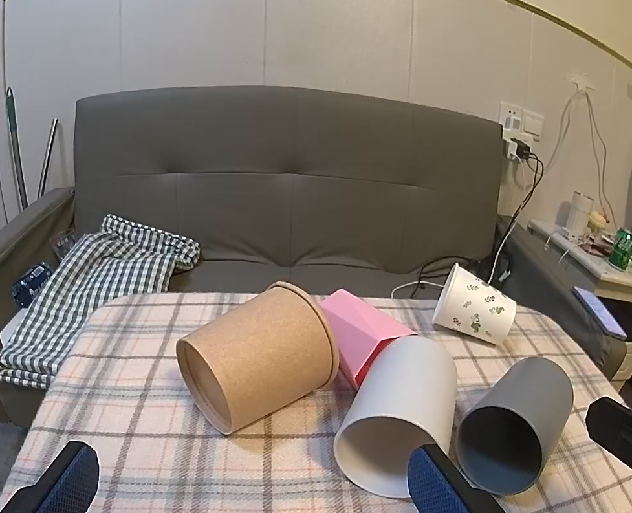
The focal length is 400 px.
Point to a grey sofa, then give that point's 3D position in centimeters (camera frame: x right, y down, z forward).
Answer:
(286,191), at (-6.8, -16.3, 97.9)

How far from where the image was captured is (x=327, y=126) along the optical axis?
950 millimetres

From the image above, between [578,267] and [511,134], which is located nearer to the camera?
[578,267]

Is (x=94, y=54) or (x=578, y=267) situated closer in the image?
(x=94, y=54)

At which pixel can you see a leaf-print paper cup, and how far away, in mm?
(473, 312), 392 mm

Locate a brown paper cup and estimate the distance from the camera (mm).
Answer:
[261, 355], 243 mm

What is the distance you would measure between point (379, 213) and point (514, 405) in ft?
2.691

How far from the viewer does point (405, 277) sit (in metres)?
1.018

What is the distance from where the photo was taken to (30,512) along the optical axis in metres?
0.053

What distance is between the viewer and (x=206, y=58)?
0.950 m

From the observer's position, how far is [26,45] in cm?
84.2

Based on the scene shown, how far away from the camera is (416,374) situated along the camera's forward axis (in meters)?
0.241

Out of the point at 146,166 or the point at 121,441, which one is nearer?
the point at 121,441

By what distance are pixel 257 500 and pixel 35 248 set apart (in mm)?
880

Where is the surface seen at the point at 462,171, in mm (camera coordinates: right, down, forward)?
(394, -238, 1010)

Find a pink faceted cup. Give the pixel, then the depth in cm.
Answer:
(361,332), 30.1 cm

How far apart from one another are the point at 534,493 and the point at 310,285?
2.377ft

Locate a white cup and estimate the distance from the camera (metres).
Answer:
(402, 411), 0.205 metres

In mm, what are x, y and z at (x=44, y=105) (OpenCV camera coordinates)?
(-763, -497, 924)

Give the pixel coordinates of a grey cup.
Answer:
(516, 423)

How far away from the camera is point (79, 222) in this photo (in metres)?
0.941

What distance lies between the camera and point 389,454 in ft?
0.794

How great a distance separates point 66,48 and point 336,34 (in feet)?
2.451
